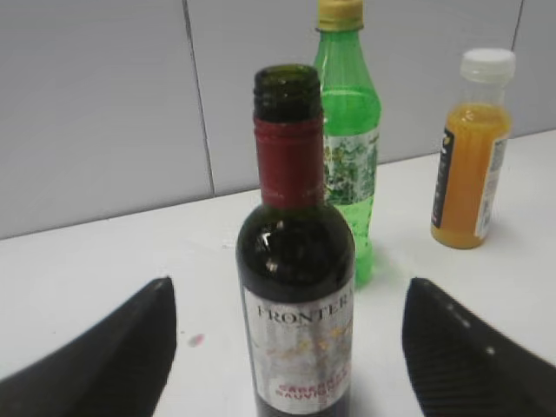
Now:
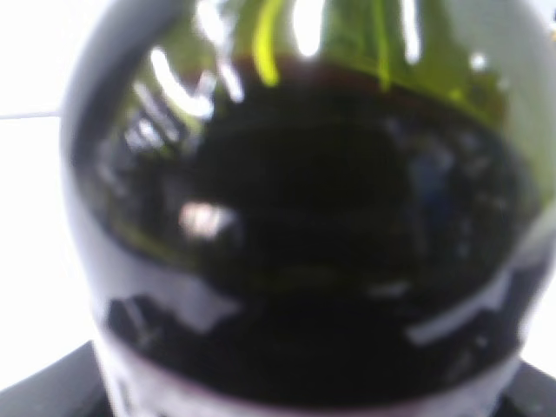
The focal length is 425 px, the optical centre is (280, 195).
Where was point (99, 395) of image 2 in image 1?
on the gripper
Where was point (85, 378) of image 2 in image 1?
on the gripper
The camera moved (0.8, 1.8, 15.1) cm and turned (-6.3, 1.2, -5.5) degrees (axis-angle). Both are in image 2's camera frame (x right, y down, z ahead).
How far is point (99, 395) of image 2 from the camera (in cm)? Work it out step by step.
Same point in image 1: it moves with the camera, so can't triangulate
Depth by eye ≈ 6.7 cm
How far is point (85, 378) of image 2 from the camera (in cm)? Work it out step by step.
Same point in image 1: it moves with the camera, so can't triangulate
Depth by eye ≈ 7.1 cm
